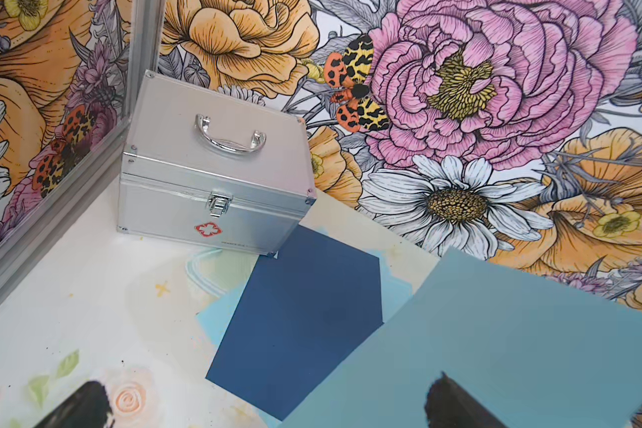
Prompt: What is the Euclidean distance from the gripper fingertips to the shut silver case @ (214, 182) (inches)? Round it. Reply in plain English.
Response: That's about 13 inches.

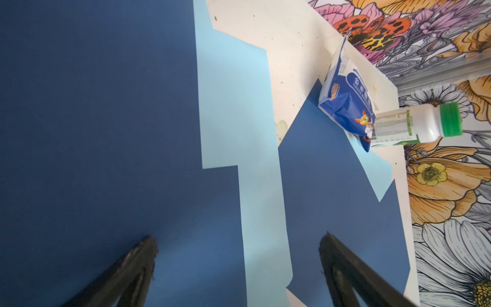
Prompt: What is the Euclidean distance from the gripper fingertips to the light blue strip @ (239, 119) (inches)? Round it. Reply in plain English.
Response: That's about 3 inches.

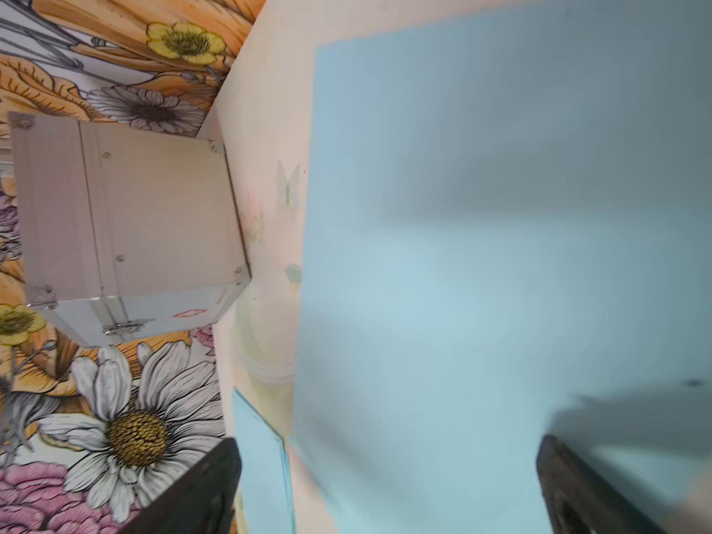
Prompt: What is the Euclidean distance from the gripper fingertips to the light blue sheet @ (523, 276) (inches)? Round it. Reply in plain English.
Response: That's about 3 inches.

